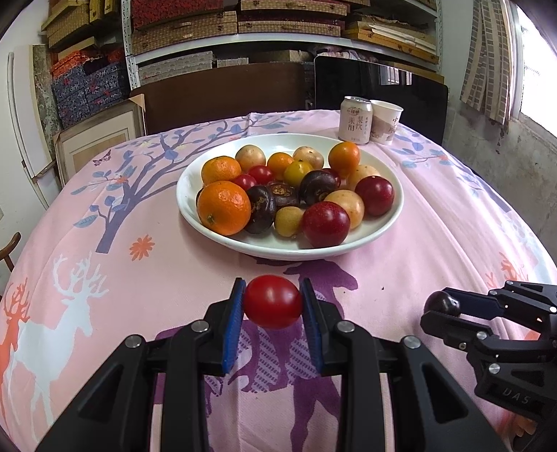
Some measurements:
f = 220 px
How far away does the surface at (417,130) sit from the point where this was shot (meters)? Round it. Answer in a sentence.
It's about 1.10 m away.

The surface at (210,287) vs the surface at (249,292): is the first one farther from the camera? Write 1 for yes and 0 for no.
1

how far away is the surface at (399,79) from the camera in this shot
Measure in meters. Round it. Tell me briefly.
Estimated at 0.90 m.

